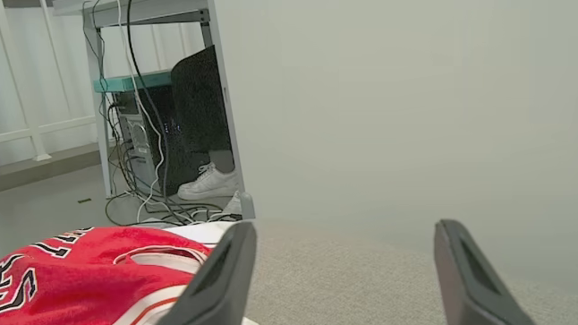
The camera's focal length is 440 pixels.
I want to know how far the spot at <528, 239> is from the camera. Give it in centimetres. About 63.5 cm.
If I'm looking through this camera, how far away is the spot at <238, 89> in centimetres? It's roughly 101.7 cm from the lens.
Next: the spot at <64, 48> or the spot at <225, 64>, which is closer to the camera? Pretty sure it's the spot at <225, 64>.
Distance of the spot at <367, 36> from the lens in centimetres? It's 73.3 cm away.
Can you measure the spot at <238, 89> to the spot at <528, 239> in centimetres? About 67.0 cm apart.
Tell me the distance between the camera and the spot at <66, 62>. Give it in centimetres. 244.4 cm, roughly.
